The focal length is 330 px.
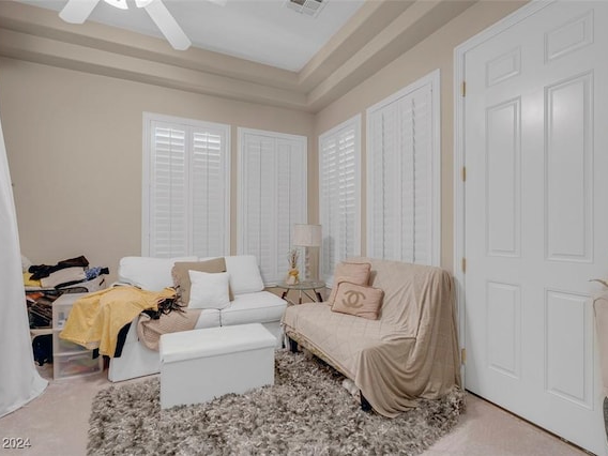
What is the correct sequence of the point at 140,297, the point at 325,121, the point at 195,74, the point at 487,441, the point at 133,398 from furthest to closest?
the point at 325,121 → the point at 195,74 → the point at 140,297 → the point at 133,398 → the point at 487,441

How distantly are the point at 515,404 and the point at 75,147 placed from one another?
172 inches

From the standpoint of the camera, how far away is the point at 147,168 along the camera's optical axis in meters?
3.66

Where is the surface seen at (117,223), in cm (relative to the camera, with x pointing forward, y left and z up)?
(355, 199, 5)

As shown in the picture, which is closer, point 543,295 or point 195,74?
point 543,295

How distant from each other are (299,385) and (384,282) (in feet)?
3.62

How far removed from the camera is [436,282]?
2363mm

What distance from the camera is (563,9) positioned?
1788 millimetres

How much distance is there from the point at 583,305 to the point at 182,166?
3757mm

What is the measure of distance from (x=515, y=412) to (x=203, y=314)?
96.3 inches

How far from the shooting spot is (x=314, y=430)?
1876 millimetres

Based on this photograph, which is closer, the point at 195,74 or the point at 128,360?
the point at 128,360

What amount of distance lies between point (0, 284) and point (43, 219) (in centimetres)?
117

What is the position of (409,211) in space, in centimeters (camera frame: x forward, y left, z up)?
(290, -95, 15)

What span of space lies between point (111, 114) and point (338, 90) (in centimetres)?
248

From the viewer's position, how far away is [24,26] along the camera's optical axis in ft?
9.38

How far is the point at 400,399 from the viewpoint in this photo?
2.07 meters

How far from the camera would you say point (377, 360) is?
6.61 ft

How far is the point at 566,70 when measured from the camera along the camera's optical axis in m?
1.78

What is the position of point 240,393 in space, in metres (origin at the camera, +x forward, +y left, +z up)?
(2.28, 0.44, -1.15)

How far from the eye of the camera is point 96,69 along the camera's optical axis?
3.33m

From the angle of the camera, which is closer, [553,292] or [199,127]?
[553,292]

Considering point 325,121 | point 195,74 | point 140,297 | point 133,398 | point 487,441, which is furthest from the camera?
point 325,121
